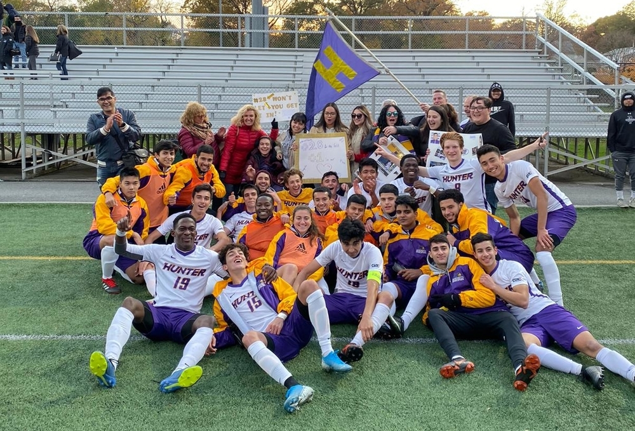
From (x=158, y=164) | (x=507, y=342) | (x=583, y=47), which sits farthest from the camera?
(x=583, y=47)

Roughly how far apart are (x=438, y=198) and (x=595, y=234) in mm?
3945

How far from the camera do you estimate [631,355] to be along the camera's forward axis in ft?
14.5

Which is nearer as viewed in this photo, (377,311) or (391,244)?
(377,311)

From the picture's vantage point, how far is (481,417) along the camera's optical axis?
3.57m

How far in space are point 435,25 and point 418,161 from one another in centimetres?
1380

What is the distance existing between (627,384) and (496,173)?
230 centimetres

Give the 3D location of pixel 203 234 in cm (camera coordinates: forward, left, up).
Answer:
(614, 119, -20)

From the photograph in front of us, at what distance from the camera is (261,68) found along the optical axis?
17781mm

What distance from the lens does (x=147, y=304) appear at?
4.60 metres

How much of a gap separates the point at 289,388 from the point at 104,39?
60.4 feet

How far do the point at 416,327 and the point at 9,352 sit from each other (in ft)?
10.8

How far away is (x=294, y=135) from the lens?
766 centimetres

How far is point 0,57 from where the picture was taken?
1711 centimetres

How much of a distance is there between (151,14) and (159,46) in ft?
4.44

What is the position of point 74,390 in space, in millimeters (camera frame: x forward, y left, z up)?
(3895, 1614, -1164)

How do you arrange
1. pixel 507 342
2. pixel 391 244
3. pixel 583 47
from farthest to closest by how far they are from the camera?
pixel 583 47 → pixel 391 244 → pixel 507 342

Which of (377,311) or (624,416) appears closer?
(624,416)

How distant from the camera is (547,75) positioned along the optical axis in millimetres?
16781

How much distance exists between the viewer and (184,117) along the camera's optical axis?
7.48 metres

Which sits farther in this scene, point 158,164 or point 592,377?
point 158,164

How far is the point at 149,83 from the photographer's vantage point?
1569 centimetres

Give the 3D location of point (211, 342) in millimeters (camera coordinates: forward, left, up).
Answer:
(4469, 806, -968)
